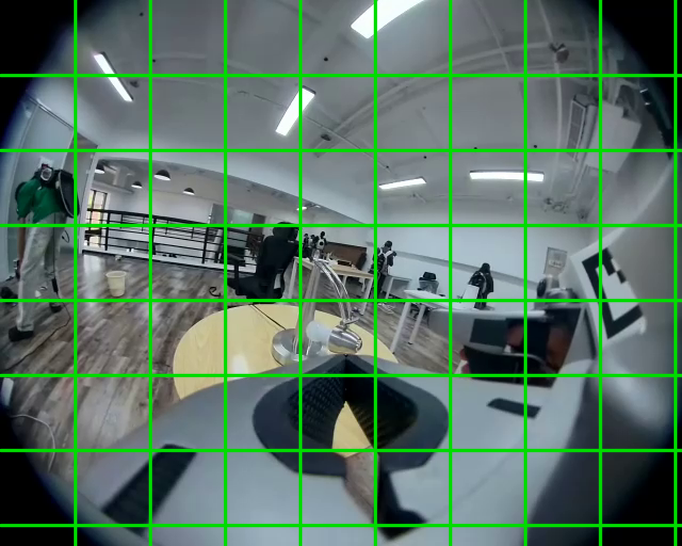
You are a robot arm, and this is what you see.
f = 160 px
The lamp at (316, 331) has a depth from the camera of 33 centimetres.
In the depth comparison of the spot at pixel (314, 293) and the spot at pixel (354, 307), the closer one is the spot at pixel (314, 293).
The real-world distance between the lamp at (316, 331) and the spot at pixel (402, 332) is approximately 250 centimetres.
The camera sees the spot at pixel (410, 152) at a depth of 279 centimetres.
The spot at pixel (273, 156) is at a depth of 322 centimetres.
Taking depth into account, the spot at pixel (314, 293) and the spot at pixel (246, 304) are 210 centimetres apart.
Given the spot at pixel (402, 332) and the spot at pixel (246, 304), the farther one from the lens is the spot at pixel (402, 332).
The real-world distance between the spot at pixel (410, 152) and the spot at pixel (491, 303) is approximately 368 centimetres.
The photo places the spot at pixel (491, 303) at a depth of 275 centimetres.
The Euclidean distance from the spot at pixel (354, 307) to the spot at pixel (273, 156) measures 397 centimetres.
